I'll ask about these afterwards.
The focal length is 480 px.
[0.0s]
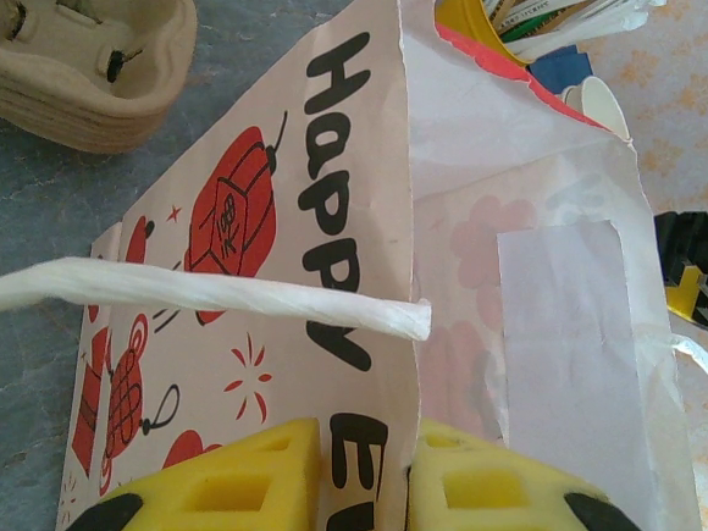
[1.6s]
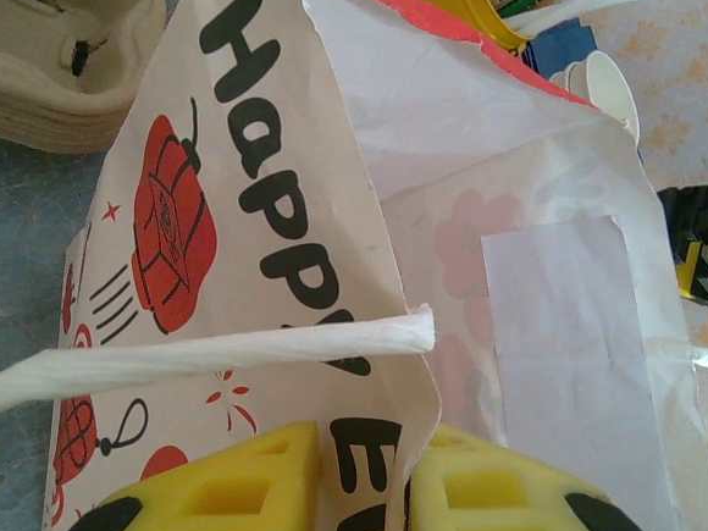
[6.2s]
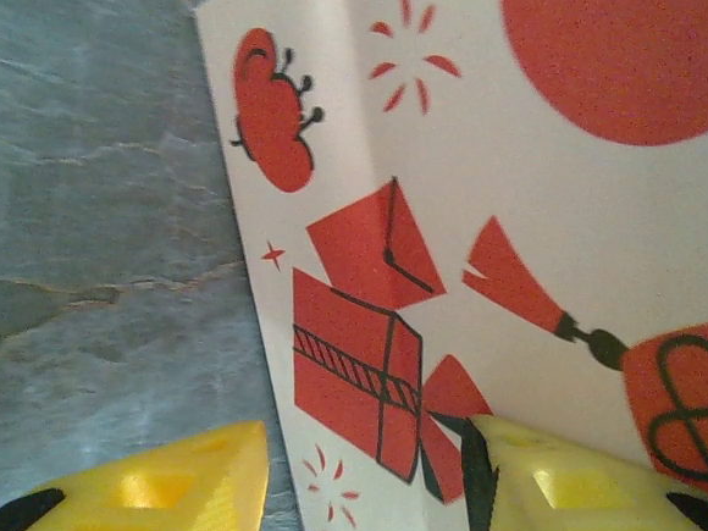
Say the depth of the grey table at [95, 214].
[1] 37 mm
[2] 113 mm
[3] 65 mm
[2] 113 mm

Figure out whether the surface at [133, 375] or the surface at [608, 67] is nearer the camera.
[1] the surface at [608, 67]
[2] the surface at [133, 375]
[1] the surface at [608, 67]

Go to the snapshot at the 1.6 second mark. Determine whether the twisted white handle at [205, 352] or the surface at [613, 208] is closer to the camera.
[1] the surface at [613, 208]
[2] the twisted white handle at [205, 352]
[2] the twisted white handle at [205, 352]

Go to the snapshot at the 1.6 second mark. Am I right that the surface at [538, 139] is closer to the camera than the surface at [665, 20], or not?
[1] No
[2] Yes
[2] Yes

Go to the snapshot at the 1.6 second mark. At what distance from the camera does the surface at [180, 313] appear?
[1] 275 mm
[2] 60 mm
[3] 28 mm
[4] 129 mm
[4] 129 mm

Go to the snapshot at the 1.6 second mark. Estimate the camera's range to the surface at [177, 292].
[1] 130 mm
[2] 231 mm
[1] 130 mm

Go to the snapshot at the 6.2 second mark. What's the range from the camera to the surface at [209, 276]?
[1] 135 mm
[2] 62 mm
[1] 135 mm

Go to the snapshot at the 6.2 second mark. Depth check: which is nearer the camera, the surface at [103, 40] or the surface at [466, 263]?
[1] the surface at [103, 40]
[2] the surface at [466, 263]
[2] the surface at [466, 263]

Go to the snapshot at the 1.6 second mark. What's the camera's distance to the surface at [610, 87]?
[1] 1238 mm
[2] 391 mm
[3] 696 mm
[2] 391 mm

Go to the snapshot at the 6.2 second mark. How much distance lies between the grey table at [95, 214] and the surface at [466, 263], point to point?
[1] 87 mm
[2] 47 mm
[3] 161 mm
[1] 87 mm

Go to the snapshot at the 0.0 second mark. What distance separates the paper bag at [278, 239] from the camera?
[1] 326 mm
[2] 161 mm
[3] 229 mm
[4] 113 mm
[4] 113 mm

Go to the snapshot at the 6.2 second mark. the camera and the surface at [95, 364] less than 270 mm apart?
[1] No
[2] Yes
[2] Yes

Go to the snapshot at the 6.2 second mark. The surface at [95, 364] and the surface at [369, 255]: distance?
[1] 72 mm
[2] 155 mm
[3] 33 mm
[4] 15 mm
[1] 72 mm

